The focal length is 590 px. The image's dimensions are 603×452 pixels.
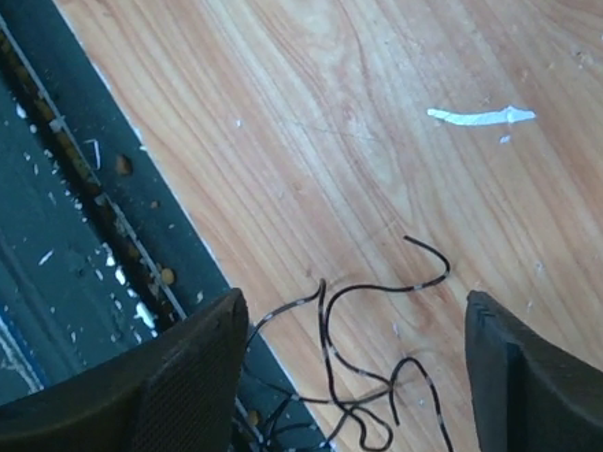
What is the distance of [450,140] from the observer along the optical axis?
0.19m

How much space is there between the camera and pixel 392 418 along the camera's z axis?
0.21m

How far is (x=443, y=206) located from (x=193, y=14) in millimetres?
113

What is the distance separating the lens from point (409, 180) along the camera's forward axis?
0.639 feet

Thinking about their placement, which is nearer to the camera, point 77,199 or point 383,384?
point 383,384

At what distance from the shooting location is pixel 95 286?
253 millimetres

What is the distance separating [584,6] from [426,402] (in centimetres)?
13.9

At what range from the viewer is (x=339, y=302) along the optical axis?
21.0 centimetres

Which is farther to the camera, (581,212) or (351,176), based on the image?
(351,176)

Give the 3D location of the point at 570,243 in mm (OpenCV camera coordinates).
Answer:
(85, 5, 176)

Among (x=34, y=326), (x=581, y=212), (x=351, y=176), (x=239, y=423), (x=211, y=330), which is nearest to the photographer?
(x=211, y=330)

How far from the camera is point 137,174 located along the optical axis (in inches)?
9.66

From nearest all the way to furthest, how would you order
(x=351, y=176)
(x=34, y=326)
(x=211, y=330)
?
1. (x=211, y=330)
2. (x=351, y=176)
3. (x=34, y=326)

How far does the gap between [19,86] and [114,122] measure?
49mm

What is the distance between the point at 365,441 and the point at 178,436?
0.13 metres

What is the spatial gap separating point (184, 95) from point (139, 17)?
0.112 feet

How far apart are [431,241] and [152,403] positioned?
0.13 m

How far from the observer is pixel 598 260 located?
174mm

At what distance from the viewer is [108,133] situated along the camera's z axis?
24.8 cm

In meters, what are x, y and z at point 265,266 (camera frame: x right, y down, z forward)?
(-0.012, 0.015, 0.220)

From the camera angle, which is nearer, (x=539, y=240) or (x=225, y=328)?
(x=225, y=328)

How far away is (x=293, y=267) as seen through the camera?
8.49 inches

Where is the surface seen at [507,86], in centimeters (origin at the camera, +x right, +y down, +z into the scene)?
(6.5, -4.4, 17.8)
